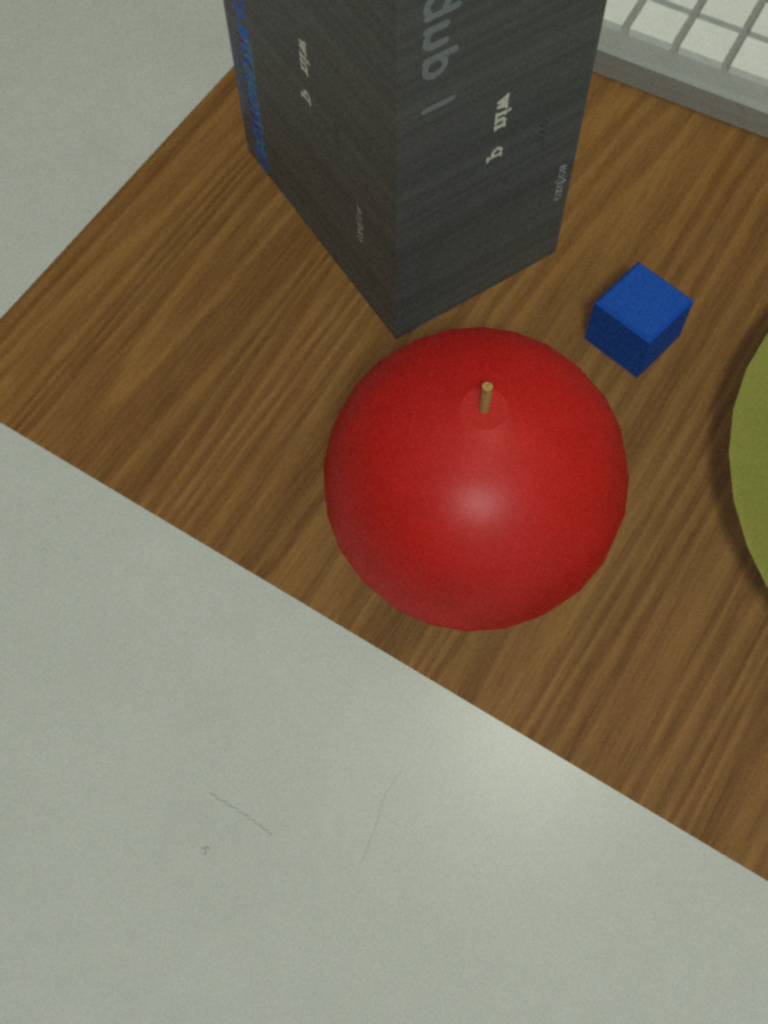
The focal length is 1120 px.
Give me the depth of the cube at (637,319). Measure in centimeters.
Answer:
33.9
Give me the depth of point (565,27). Measure in centimeters.
Answer:
28.3
Give me the depth of point (602,53). Measure in centimeters.
Answer:
40.0
Give me the depth of point (740,18). Measure in centimeters.
Answer:
39.8
Give me the depth of point (449,430). Measure in centimeters.
Answer:
26.4
Give me the depth of point (98,335). Measure in centimeters.
Answer:
36.4
